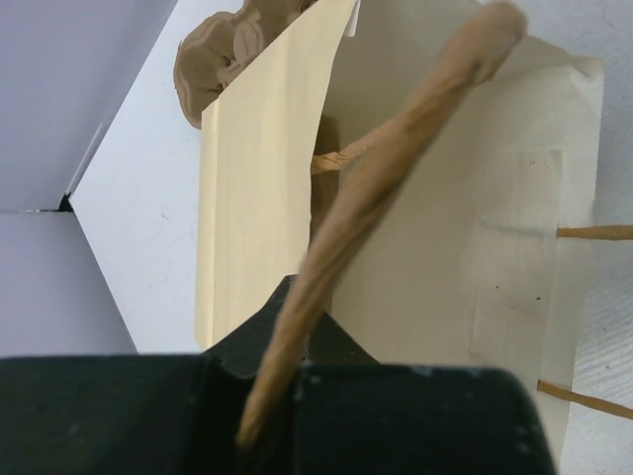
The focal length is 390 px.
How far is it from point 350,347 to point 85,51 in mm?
610

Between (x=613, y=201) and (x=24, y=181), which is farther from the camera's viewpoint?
(x=24, y=181)

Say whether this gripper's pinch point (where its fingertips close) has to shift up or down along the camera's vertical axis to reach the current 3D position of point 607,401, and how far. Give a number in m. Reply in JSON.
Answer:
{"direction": "down", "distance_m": 0.094}

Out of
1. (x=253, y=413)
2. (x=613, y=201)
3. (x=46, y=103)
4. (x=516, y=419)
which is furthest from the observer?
(x=46, y=103)

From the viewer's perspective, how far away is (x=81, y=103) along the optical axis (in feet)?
1.91

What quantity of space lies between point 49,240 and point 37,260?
50 mm

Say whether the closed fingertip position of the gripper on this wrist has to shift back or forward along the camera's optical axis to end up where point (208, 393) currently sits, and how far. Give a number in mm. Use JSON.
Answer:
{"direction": "back", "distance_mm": 111}

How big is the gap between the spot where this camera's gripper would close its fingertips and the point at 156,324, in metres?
0.48

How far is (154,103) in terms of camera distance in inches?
20.88

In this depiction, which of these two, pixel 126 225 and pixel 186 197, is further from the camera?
pixel 126 225

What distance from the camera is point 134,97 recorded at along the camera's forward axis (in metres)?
0.56

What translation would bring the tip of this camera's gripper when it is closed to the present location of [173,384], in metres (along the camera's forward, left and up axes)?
(-0.117, 0.007, 0.005)

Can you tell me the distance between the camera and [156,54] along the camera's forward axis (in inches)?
20.52

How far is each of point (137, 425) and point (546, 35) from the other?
0.34 meters

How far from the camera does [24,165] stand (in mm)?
612

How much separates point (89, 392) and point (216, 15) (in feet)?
1.41

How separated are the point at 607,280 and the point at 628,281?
1.1 centimetres

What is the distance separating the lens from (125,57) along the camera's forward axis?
1.841 ft

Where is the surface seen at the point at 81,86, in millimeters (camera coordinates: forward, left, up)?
(561, 340, 226)

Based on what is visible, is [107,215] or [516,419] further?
[107,215]

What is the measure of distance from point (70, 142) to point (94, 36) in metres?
0.19

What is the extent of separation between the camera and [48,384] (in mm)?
33

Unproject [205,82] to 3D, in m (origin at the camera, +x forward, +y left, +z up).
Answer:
(0.427, 0.121, 0.176)

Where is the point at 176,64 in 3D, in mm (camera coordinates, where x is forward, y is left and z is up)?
(416, 149, 191)

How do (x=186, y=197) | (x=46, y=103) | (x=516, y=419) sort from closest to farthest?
(x=516, y=419)
(x=186, y=197)
(x=46, y=103)

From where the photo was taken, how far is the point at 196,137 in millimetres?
487

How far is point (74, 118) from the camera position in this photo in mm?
597
